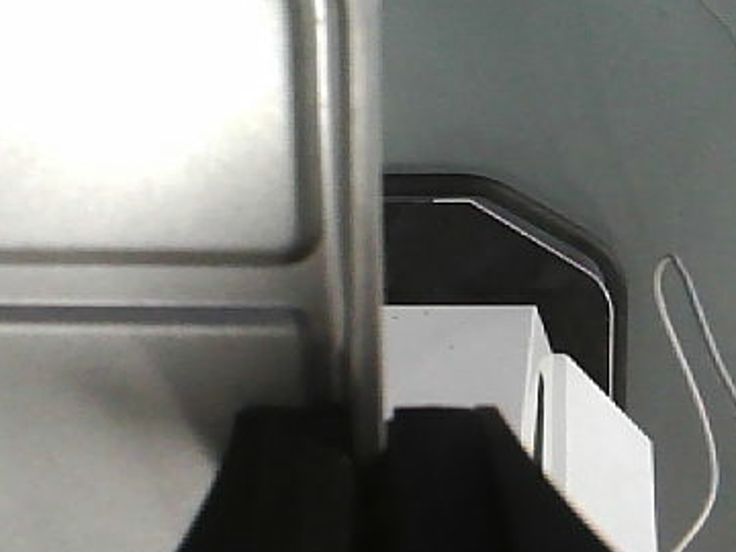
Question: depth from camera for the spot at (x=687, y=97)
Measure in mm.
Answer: It's about 913 mm away.

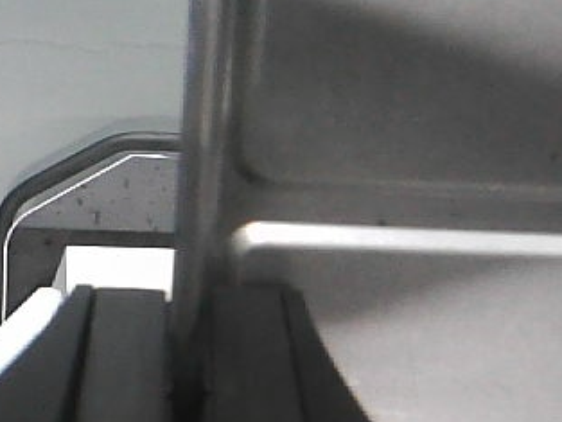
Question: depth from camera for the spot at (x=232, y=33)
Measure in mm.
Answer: It's about 132 mm away.

